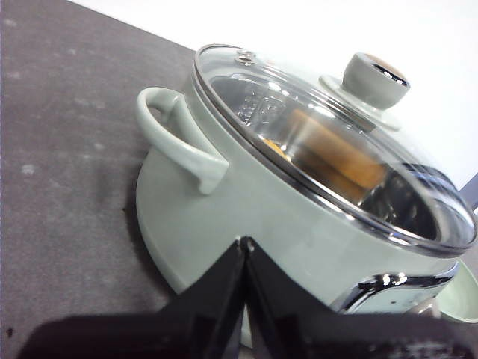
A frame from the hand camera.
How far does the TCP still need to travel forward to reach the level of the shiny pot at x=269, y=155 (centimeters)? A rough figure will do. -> 5 cm.
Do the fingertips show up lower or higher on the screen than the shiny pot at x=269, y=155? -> Lower.
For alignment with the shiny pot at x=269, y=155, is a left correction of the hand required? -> No.
